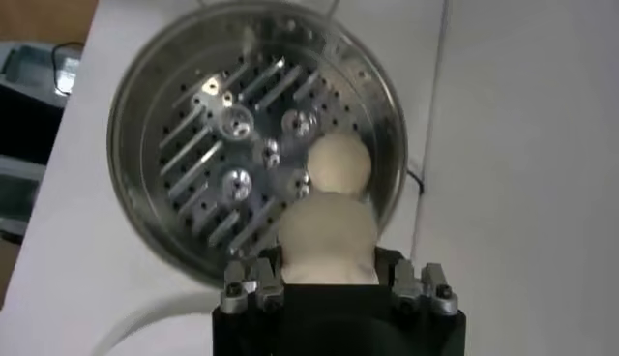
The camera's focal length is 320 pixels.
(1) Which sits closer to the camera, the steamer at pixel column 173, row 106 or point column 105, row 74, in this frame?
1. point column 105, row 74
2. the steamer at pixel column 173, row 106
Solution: 2
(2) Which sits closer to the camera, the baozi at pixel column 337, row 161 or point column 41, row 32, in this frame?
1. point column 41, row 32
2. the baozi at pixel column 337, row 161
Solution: 2
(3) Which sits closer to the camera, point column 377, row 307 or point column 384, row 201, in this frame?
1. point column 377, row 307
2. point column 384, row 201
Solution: 1
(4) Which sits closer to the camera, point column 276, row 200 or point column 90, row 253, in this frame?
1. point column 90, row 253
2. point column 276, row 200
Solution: 2
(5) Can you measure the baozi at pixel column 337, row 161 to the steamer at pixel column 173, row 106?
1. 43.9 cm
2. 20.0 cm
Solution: 2
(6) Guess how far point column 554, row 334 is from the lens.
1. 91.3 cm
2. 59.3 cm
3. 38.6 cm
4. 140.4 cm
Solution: 2
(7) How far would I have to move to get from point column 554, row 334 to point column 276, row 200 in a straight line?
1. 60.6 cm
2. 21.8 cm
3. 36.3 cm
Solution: 1
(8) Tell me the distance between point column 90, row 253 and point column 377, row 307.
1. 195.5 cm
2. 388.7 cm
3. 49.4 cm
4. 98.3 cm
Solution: 3
